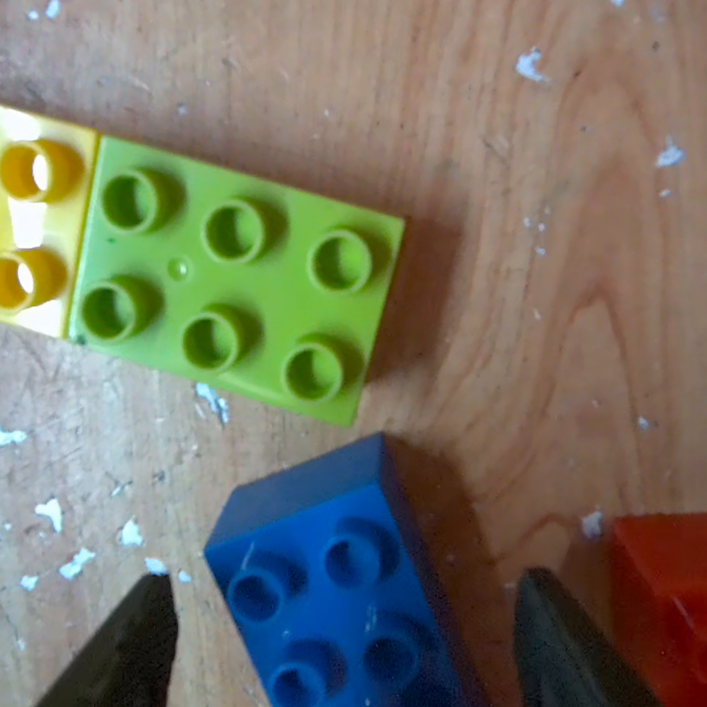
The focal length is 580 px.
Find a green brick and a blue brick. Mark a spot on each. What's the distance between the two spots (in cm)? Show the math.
Green brick: pixel (234, 281), depth ≈ 9.2 cm
Blue brick: pixel (321, 570), depth ≈ 9.2 cm
Offset in the image plane ≈ 4.5 cm
Depth offset = 9.2 - 9.2 = 0.0 cm
Straight-line distance = sqrt(offset in the image plane^2 + depth offset^2) = sqrt(4.5^2 + 0.0^2) = 4.5 cm
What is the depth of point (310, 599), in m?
0.094
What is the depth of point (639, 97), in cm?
10.3
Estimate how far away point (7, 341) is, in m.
0.119
